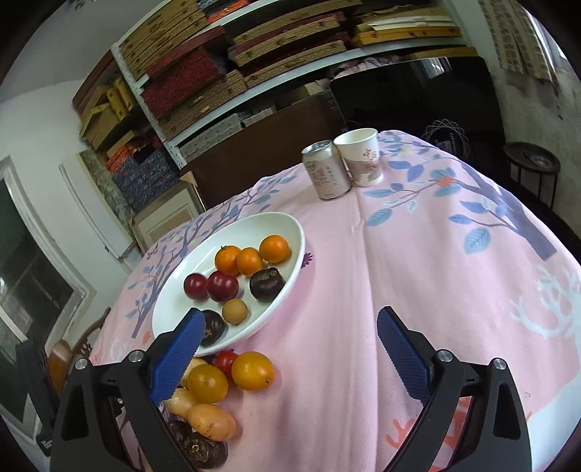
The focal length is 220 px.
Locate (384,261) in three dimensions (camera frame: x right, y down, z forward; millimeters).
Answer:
(97, 14, 221)

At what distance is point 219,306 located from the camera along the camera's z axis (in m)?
0.283

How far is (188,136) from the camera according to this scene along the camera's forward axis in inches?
41.18

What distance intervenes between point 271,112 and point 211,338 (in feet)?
3.731

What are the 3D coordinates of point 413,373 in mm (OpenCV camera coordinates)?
(47, 48, 67)

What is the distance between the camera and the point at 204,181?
3.826ft

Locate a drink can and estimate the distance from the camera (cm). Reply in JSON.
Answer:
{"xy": [327, 171], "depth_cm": 34.1}

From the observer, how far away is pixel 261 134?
1.028m

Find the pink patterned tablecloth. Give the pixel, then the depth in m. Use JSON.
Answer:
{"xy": [436, 272], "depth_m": 0.173}

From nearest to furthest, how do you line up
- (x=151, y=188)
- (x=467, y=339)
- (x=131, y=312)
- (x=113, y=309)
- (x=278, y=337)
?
1. (x=467, y=339)
2. (x=278, y=337)
3. (x=131, y=312)
4. (x=113, y=309)
5. (x=151, y=188)

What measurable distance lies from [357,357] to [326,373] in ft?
0.096

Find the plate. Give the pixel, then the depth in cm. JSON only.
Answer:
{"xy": [254, 232], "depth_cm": 37.5}

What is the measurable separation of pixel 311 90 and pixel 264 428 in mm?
1247

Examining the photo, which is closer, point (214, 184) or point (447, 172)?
point (447, 172)

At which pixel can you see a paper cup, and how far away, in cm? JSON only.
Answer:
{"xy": [361, 156], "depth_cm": 31.1}

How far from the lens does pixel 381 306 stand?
0.186 m

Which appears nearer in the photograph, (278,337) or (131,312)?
(278,337)

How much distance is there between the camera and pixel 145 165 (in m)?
1.191

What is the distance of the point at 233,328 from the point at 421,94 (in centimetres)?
118.5

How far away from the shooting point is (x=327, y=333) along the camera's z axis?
195mm

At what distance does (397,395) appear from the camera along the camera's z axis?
0.122m
